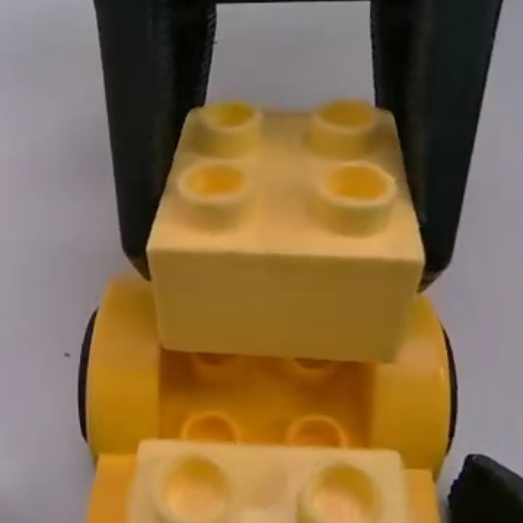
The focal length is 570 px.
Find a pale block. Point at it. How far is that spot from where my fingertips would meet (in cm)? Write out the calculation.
Where the fingertips would meet: pixel (212, 485), depth ≈ 9.5 cm
Pale block: pixel (286, 311), depth ≈ 7.4 cm
Ahead = object depth − fingertip depth = 7.4 − 9.5 = -2.1 cm
Right of the fingertips ≈ 0.9 cm
Down from the fingertips ≈ -3.0 cm
Total distance = √(ahead² + right² + down²) = √((-2.1)² + 0.9² + (-3.0)²) = 3.8 cm
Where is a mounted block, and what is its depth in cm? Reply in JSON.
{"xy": [262, 507], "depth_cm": 6.5}
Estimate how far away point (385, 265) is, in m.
0.068
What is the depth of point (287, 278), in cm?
7.0
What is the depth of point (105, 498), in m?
0.085
